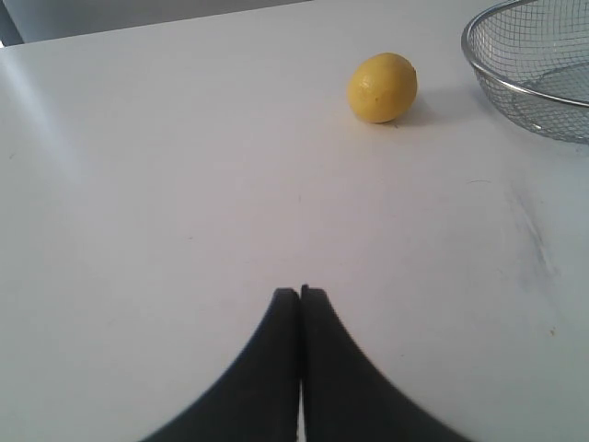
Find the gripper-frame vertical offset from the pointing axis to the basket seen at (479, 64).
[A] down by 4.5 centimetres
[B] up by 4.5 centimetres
[B] up by 4.5 centimetres
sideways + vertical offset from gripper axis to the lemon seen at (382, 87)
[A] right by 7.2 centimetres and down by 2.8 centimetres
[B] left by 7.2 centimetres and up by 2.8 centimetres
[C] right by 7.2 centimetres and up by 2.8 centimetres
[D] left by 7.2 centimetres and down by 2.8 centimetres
[C] right by 7.2 centimetres and up by 2.8 centimetres
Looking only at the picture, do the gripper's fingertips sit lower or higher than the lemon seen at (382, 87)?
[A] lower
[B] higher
[A] lower
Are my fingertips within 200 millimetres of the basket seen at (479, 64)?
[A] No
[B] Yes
[A] No
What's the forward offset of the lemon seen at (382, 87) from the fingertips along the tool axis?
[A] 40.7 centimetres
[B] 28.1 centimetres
[B] 28.1 centimetres
